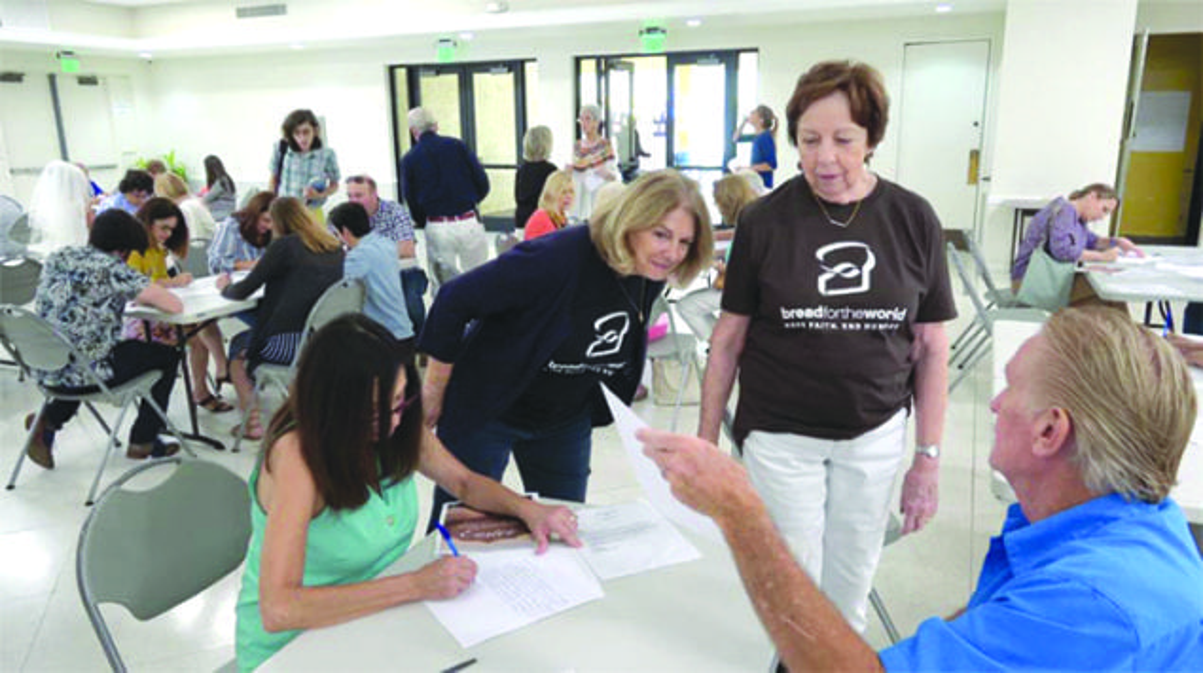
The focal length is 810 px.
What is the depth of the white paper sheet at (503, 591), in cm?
146.5
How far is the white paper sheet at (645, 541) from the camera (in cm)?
166.1
